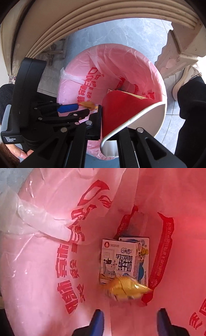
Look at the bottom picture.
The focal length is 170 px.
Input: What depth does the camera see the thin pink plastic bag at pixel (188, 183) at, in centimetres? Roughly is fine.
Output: 17 centimetres
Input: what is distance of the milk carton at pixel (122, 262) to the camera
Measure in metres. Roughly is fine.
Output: 0.29 metres
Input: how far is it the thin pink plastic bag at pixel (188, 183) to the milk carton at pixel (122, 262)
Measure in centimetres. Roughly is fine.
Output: 17 centimetres
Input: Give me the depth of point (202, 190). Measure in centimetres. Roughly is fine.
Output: 17 centimetres
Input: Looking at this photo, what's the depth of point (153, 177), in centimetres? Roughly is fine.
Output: 17 centimetres
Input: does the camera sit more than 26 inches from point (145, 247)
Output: no
